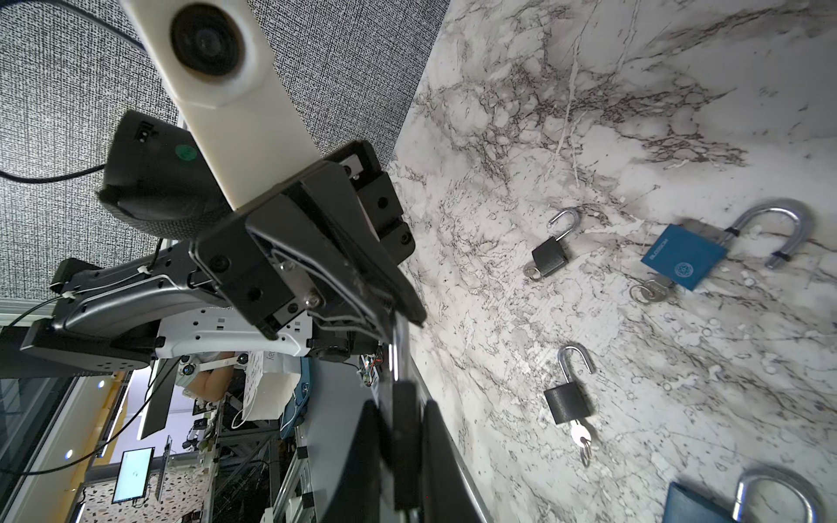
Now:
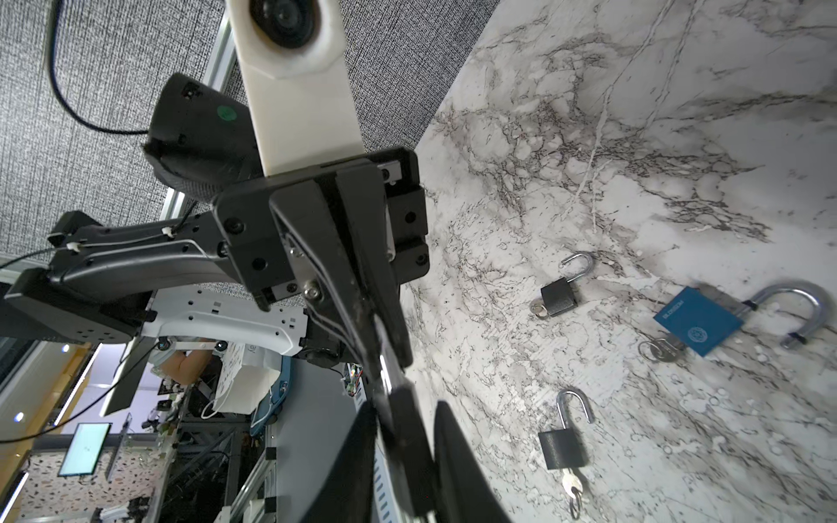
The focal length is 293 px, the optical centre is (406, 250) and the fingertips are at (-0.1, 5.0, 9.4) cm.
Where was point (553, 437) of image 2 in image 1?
[558, 393]
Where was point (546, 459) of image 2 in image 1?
[553, 415]
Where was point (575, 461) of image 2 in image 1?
[581, 412]
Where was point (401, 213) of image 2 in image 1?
[373, 201]
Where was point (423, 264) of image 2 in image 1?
[408, 243]
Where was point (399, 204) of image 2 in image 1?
[368, 193]
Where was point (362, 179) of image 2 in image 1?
[329, 180]
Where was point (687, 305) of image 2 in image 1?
[671, 242]
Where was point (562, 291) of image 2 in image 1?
[552, 250]
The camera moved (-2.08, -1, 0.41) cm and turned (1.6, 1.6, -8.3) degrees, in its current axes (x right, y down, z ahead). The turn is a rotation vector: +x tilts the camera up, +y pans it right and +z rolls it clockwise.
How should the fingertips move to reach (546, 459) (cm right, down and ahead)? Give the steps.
In image 1: (553, 415)
Lens distortion: small, but non-square pixels can throw off triangulation
Depth ≈ 27.0 cm
Right of the camera ≈ 13.0 cm
Down from the camera ≈ 18.1 cm
Offset = (right, down, depth) − fingertips = (13.0, 18.1, 27.0) − (-0.1, 5.0, 9.4) = (13.1, 13.1, 17.6) cm
Would the fingertips close on that exact spot? no
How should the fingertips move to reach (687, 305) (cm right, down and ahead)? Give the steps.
In image 1: (671, 242)
Lens distortion: small
With the camera's turn undone = (671, 242) rotated by (-1.6, -1.6, 8.3) degrees = (655, 287)
Parallax in x = 655 − 687 = -32 px
Pixels from centre = 655 − 406 = 249 px
Depth = (focal length × move right − pixels from centre × move ahead) ÷ parallax = (293 × (-2.08) − 249 × 0.41) ÷ (-32) = (-609.44 − 102.09) ÷ (-32) = -711.53 ÷ (-32) = 22.2 cm
Right of the camera ≈ 21.4 cm
Down from the camera ≈ 3.9 cm
Offset = (right, down, depth) − fingertips = (21.4, 3.9, 22.2) − (-0.1, 5.0, 9.4) = (21.5, -1.1, 12.8) cm
Would the fingertips close on that exact spot? no
